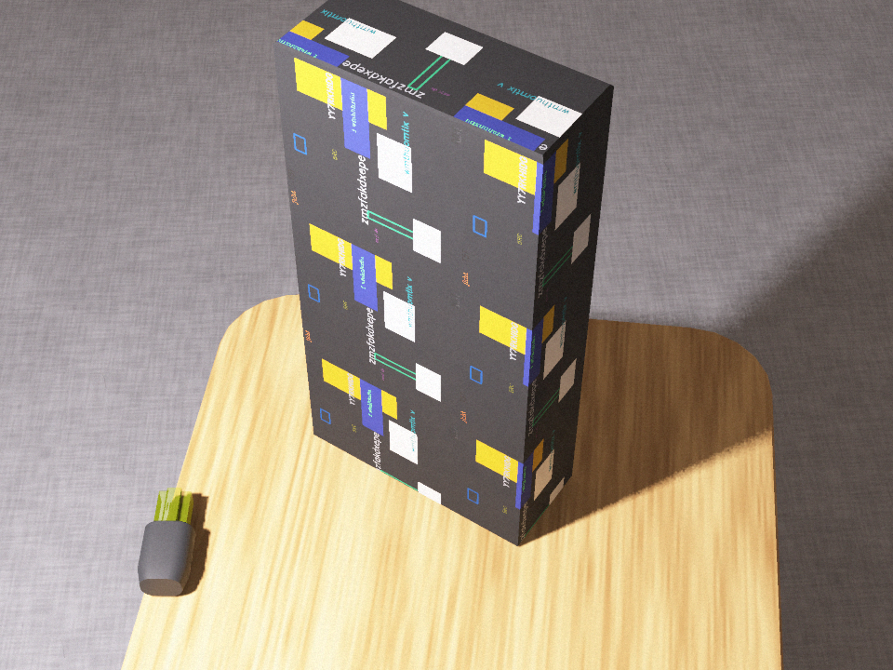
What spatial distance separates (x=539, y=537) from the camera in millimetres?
523

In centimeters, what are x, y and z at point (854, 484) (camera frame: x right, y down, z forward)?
(22.2, 8.1, 79.4)

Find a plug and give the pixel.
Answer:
(167,545)

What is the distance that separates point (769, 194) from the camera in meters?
0.95

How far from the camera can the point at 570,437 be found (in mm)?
518

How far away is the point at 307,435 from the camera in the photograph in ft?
1.82

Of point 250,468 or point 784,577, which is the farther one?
point 784,577

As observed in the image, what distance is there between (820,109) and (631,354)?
496 mm

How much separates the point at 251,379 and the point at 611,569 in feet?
0.53

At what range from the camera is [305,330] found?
50.9cm

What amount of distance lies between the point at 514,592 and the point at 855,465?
14.10 inches

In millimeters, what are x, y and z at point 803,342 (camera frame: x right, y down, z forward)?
(211, 5, 864)

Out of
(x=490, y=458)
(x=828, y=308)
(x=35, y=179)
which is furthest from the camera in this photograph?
(x=35, y=179)

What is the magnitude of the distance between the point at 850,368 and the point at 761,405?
0.31 metres

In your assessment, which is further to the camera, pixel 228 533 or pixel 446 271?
pixel 228 533

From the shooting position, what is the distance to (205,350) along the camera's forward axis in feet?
2.82

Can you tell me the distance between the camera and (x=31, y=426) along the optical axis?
82.0cm

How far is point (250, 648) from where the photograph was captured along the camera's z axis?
49.2 cm
